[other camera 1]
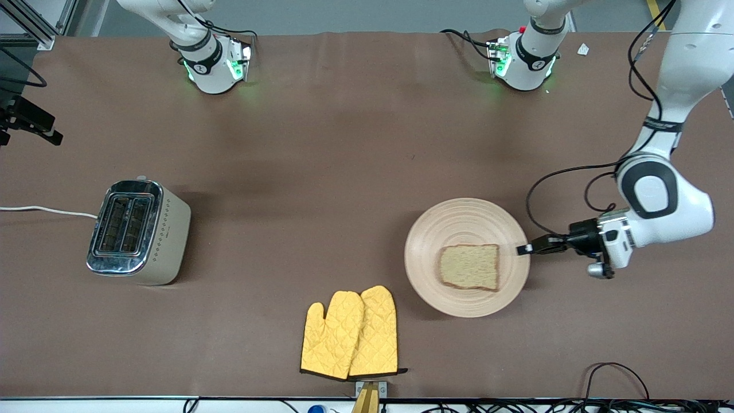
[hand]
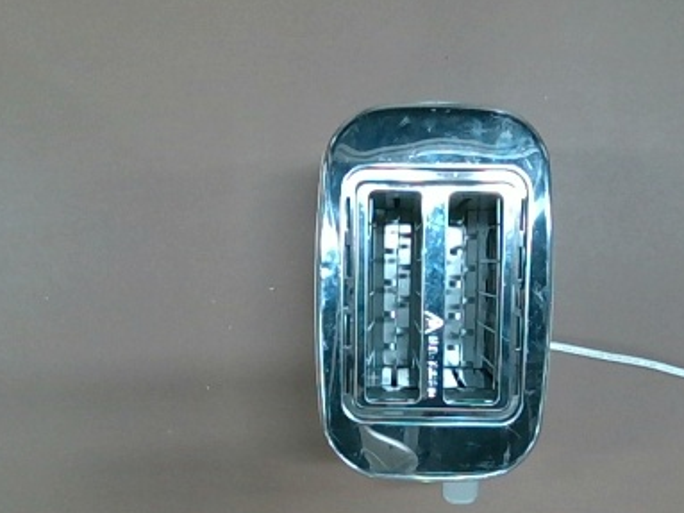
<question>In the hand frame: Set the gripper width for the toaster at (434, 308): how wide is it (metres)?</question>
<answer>around 0.154m</answer>
